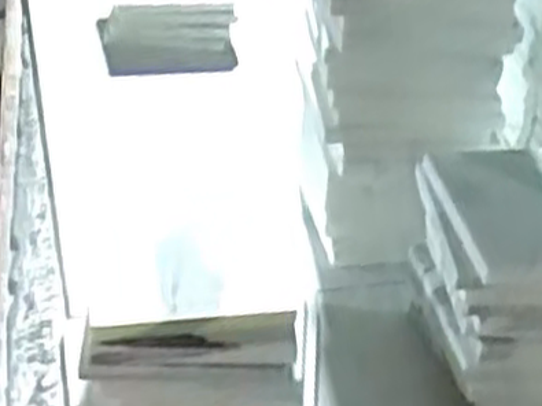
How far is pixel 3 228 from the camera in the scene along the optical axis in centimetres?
66.7

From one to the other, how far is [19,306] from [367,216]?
0.211m

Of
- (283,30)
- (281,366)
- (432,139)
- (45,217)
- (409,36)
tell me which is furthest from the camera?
(283,30)

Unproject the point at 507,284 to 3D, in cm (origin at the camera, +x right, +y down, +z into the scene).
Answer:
(11.2, 3.9, 47.3)

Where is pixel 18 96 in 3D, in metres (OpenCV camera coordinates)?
(-0.192, -0.081, 0.780)

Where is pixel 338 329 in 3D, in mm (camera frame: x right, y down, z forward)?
(40, 75, 597)

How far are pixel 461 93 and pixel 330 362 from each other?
0.579 feet

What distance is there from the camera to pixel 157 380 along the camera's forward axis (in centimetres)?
50.7

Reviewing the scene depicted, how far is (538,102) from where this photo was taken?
65.4 cm

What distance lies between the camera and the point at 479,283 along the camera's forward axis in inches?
18.60

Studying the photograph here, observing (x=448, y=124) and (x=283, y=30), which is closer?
(x=448, y=124)

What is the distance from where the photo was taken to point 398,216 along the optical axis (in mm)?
586

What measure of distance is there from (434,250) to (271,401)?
0.422 feet

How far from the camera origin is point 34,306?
602mm

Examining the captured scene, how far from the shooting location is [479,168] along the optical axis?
1.720ft

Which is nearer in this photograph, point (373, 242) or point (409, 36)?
point (409, 36)

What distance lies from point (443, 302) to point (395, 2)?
186 mm

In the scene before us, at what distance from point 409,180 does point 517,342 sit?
4.55 inches

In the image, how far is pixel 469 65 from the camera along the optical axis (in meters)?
0.508

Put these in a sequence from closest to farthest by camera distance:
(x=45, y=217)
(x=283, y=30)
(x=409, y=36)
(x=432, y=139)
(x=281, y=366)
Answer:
1. (x=409, y=36)
2. (x=281, y=366)
3. (x=432, y=139)
4. (x=45, y=217)
5. (x=283, y=30)

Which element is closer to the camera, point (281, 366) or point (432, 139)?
point (281, 366)

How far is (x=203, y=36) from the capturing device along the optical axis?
785 millimetres

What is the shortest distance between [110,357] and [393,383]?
0.587 feet
